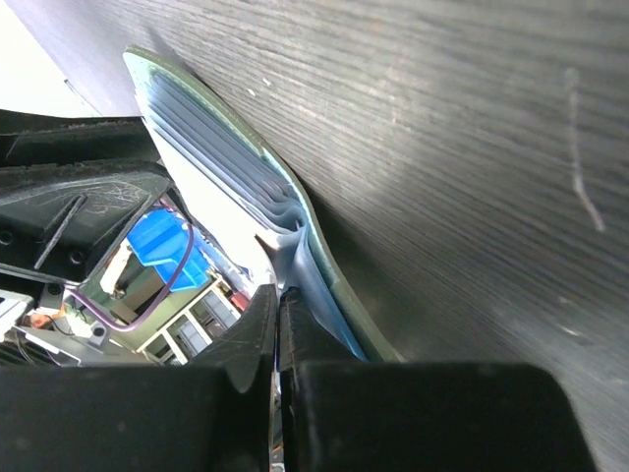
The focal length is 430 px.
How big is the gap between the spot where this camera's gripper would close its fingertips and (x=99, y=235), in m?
0.096

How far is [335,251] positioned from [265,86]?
0.212 ft

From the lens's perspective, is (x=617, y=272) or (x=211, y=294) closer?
(x=617, y=272)

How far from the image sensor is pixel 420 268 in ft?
0.325

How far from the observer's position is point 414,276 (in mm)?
105

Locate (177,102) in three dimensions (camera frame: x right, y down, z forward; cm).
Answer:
(-4.5, -4.3, 13.5)

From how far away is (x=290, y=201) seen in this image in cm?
13.2

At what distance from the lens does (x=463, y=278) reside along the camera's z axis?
0.086 m

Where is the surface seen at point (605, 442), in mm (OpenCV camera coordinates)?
(58, 41, 88)

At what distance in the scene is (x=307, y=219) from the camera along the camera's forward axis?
0.125 meters

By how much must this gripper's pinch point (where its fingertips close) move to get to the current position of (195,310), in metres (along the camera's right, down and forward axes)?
(-1.298, 0.792, 4.418)

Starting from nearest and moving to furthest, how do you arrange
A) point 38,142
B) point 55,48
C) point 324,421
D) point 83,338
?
point 324,421 → point 38,142 → point 55,48 → point 83,338

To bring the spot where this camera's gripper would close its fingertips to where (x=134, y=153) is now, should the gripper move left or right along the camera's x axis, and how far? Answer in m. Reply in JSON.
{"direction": "left", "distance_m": 0.064}

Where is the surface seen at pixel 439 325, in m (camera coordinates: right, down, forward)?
(0.033, 0.024, 0.115)

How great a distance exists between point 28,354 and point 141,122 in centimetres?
90.8

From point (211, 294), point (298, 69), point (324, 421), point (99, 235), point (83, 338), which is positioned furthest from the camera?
point (211, 294)

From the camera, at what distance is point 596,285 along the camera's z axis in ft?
0.190

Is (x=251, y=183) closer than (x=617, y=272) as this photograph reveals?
No

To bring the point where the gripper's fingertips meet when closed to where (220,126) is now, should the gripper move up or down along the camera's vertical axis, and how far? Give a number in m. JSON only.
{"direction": "up", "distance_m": 0.054}

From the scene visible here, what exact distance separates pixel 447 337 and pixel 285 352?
5.1 cm

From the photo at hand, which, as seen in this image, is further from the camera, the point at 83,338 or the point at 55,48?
the point at 83,338

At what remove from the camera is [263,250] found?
15.7 cm

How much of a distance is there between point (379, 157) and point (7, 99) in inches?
32.17

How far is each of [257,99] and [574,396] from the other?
0.303 feet

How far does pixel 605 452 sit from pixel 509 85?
0.085 meters

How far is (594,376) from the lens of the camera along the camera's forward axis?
7.4 cm

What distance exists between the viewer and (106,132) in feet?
0.548
